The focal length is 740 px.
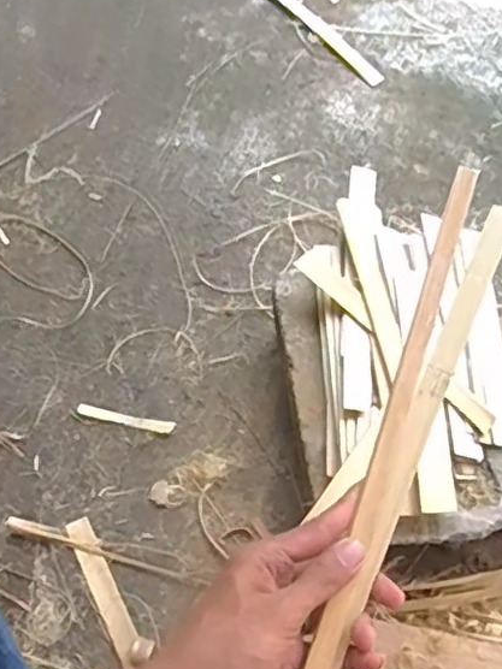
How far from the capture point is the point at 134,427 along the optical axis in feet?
2.491

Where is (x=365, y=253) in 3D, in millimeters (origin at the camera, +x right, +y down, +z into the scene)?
(105, -74, 686)

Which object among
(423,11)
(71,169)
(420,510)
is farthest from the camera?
(423,11)

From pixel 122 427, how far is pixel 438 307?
0.398 meters

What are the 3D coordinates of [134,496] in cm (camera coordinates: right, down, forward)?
(-11.6, 16.1, 72.6)

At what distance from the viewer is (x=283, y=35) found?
104.6 centimetres

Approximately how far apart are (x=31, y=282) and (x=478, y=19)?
2.286ft

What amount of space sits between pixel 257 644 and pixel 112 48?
2.921ft

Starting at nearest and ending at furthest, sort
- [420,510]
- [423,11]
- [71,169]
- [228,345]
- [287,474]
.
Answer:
[420,510]
[287,474]
[228,345]
[71,169]
[423,11]

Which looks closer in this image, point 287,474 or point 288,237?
point 287,474

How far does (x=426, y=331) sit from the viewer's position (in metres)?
0.470

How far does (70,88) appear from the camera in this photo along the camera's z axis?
1008mm

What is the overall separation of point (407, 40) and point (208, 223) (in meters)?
0.397

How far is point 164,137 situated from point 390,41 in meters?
0.338

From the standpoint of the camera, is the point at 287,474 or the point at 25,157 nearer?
the point at 287,474

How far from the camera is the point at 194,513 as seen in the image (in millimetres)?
708

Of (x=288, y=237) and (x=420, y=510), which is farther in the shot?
(x=288, y=237)

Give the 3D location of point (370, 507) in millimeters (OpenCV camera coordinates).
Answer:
(71, 103, 434)

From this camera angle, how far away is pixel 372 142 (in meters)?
0.943

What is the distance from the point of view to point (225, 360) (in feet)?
2.603

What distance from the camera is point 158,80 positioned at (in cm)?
101.0

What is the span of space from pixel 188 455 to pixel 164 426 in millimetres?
39

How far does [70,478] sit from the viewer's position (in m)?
0.738
